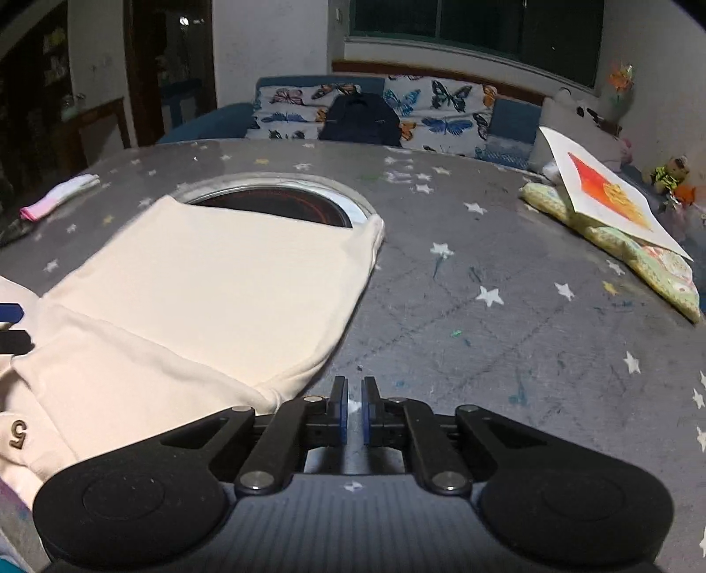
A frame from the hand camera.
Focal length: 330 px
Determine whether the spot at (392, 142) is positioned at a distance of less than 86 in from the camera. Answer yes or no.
Yes

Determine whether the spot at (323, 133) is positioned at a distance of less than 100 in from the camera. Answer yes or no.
Yes

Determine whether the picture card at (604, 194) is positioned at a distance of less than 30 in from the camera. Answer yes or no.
Yes

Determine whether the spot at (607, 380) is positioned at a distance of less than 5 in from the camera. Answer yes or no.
No

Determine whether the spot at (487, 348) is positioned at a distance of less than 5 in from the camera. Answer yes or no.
No

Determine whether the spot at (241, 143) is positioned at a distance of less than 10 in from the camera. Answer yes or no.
No

